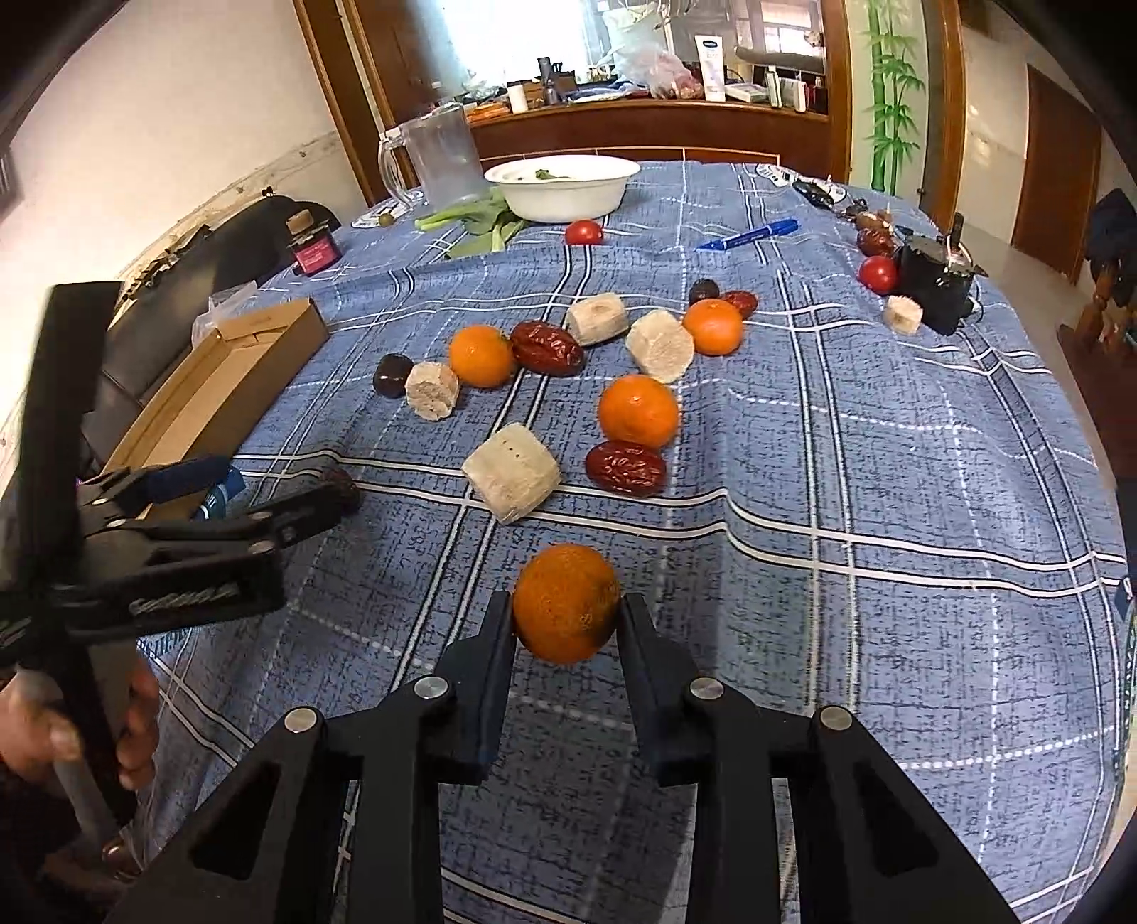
true width of the wrinkled dark red date:
2.0 cm
distance from camera to the wrinkled dark red date:
16.8 cm
required jaw opening for the round orange mandarin:
2.7 cm
more remote of the blue marker pen and the round orange mandarin:
the blue marker pen
the handle/the small red tomato farther from lens:
the handle
farther target (the blue plaid tablecloth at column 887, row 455, the white round basin):
the white round basin
the dark purple plum z distance from camera:
23.6 cm
